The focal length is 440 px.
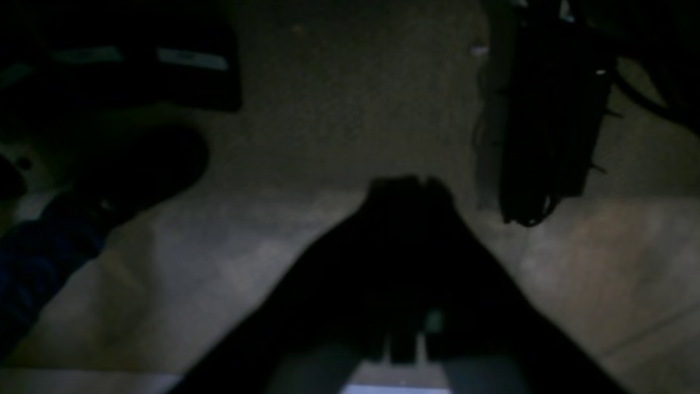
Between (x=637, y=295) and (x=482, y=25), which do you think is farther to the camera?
(x=637, y=295)

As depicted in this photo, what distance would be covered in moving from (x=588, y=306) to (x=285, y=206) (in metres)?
0.608

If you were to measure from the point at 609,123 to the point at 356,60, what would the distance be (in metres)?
0.371

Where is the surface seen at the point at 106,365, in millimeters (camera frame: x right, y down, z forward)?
(-629, 439, 1176)

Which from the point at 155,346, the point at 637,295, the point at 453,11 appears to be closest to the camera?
the point at 453,11

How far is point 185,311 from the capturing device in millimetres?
987

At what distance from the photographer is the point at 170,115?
0.719 m

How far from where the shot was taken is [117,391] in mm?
1173

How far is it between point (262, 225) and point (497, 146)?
16.88 inches

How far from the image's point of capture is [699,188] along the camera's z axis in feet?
2.108

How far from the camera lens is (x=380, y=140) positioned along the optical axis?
0.671 metres

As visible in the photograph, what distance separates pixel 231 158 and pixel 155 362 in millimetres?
684

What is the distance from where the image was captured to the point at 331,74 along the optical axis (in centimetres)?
63.1

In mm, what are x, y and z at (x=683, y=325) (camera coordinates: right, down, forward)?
(669, 256, 791)

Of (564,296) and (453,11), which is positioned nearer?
(453,11)

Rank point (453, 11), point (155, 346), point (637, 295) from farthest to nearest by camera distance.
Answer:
point (155, 346) > point (637, 295) > point (453, 11)

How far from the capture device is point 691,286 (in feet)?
2.429

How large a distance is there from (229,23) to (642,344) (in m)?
0.959

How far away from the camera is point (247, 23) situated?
0.615 meters

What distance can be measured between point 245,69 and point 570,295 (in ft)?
2.265

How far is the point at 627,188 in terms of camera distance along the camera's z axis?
65.8 cm

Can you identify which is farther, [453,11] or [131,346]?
[131,346]

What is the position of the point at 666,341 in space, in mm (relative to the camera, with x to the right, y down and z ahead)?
(657, 299, 821)
